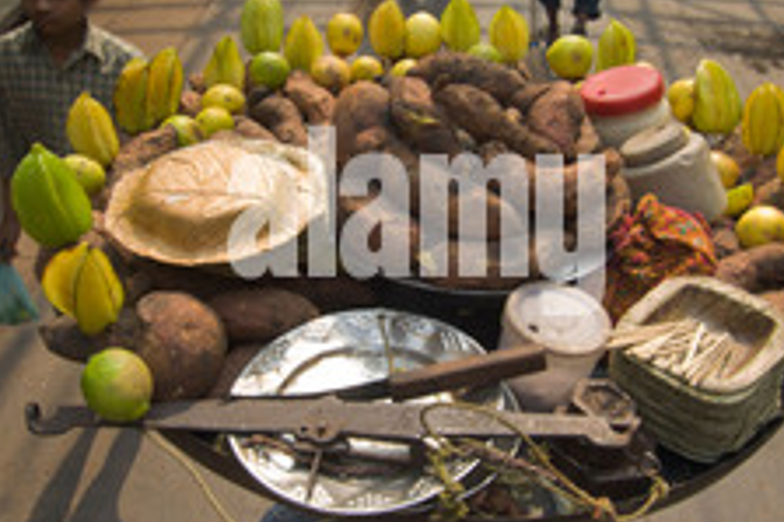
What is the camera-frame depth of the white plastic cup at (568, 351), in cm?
146.2
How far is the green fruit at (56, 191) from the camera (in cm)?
156.1
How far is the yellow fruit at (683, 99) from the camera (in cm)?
223.0
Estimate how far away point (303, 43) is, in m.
2.295
